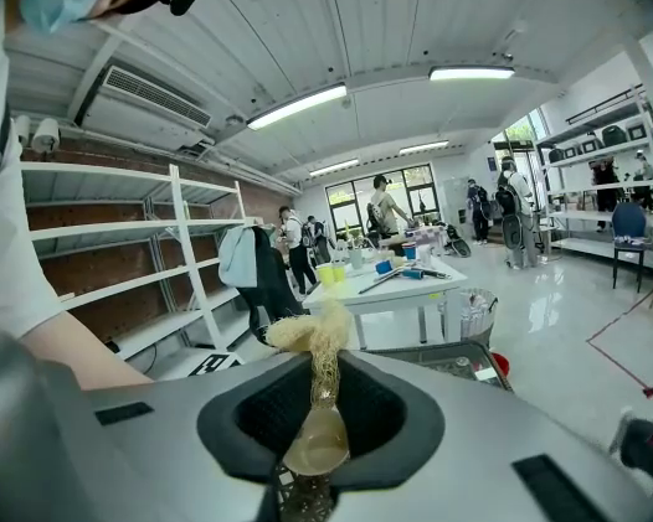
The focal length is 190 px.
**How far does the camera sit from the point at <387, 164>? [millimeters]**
Approx. 4424 millimeters.

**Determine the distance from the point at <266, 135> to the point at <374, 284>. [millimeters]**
Approx. 3239 millimeters.

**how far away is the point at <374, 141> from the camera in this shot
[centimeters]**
Approx. 349.1 centimeters.

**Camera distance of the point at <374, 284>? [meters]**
Approx. 0.708 meters.

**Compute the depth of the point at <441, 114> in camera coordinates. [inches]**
Approx. 105.2 inches.

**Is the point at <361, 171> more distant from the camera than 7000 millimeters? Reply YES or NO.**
NO.

